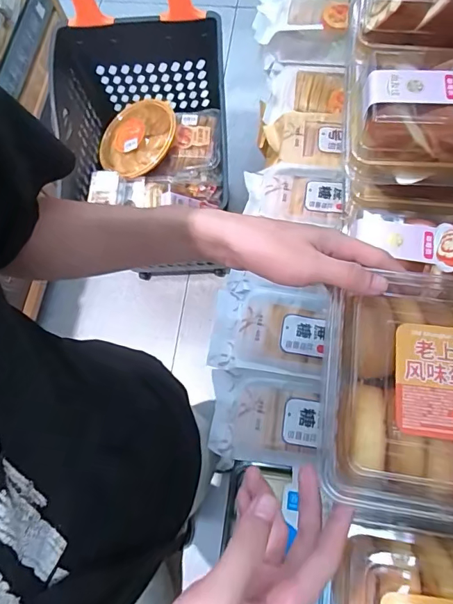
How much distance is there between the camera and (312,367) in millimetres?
606

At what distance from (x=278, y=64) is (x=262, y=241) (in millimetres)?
634

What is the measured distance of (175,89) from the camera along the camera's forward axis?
106.9cm

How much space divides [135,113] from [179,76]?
0.489 ft

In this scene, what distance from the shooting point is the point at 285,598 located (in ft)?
0.83

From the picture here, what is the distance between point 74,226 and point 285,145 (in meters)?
0.48

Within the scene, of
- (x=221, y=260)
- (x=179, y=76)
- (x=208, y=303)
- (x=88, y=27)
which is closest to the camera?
(x=221, y=260)

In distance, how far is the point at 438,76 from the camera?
1.113 feet

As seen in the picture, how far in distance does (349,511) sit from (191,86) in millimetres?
1049

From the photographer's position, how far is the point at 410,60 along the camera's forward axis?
14.21 inches

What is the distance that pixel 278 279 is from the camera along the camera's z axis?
11.95 inches

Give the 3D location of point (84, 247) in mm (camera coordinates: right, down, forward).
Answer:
(-114, -46, 356)

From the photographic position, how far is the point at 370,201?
1.475ft

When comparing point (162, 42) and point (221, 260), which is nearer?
point (221, 260)

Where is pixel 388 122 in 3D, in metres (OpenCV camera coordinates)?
(0.136, -0.151, 0.342)

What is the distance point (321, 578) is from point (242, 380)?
0.38 meters

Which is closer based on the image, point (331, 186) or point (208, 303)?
point (331, 186)

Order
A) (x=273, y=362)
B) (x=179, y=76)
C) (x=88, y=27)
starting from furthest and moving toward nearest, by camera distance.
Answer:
(x=179, y=76), (x=88, y=27), (x=273, y=362)

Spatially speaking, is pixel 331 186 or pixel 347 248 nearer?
pixel 347 248

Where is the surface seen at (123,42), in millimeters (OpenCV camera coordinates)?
(-239, -603, 957)

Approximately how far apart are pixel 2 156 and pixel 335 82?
651 millimetres

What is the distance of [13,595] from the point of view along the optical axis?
0.30m

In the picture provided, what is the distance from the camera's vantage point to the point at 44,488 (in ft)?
1.04
